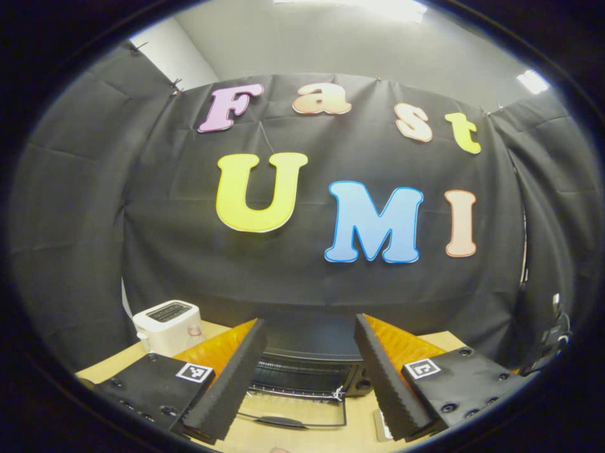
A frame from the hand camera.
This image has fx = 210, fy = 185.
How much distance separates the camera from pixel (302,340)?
381 millimeters
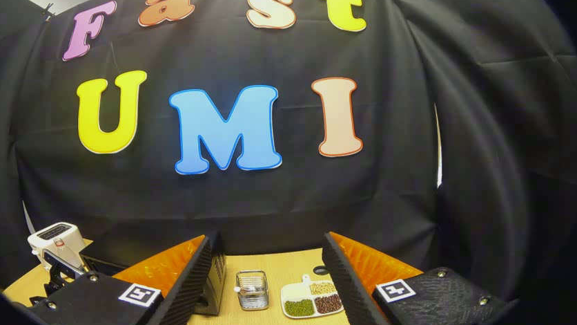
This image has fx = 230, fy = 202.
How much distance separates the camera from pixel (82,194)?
531 millimeters
